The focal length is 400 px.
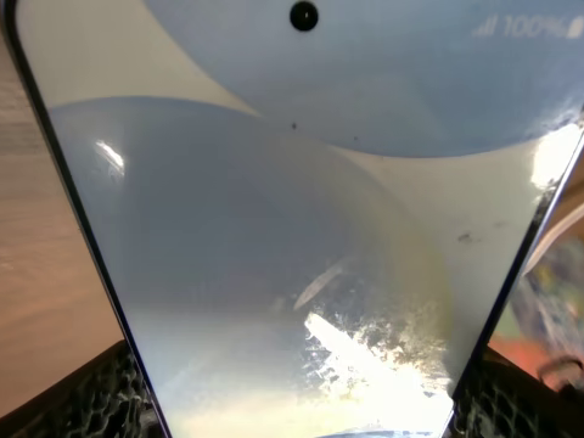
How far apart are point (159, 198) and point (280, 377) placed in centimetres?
4.6

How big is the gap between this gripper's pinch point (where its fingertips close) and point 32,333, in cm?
14.7

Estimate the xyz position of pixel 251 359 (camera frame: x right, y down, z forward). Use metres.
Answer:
(-0.008, 0.029, 0.081)

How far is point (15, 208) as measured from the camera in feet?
0.38

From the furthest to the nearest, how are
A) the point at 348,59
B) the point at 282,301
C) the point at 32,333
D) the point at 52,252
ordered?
the point at 32,333 → the point at 52,252 → the point at 282,301 → the point at 348,59

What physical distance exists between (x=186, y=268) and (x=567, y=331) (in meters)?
1.13

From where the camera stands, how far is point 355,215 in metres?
0.06

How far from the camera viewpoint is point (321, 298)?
0.07 meters

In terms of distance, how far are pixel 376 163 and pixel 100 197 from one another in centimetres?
4.3

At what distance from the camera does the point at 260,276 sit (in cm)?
7.0

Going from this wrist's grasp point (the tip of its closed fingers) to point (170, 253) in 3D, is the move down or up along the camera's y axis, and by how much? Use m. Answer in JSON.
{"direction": "up", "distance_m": 0.028}

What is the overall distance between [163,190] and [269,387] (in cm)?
5.0

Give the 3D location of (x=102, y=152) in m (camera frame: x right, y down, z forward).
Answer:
(-0.028, -0.010, 0.059)

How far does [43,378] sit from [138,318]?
0.665ft

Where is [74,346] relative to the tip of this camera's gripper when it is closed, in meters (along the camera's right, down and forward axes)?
(-0.116, 0.032, 0.114)

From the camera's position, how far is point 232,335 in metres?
0.08

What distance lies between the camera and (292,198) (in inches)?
2.43

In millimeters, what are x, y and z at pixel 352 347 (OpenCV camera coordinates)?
(12, 25, 78)

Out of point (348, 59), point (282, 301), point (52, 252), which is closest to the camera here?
point (348, 59)

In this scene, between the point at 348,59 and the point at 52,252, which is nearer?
the point at 348,59

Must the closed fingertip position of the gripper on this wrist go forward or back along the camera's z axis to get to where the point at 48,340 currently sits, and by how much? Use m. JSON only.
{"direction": "forward", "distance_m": 0.096}

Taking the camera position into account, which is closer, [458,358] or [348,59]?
[348,59]

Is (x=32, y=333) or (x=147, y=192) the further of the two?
(x=32, y=333)

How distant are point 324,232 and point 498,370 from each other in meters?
0.04

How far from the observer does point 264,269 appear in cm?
6.9

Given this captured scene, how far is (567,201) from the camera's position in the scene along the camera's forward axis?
441mm

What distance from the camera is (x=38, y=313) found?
0.17 m
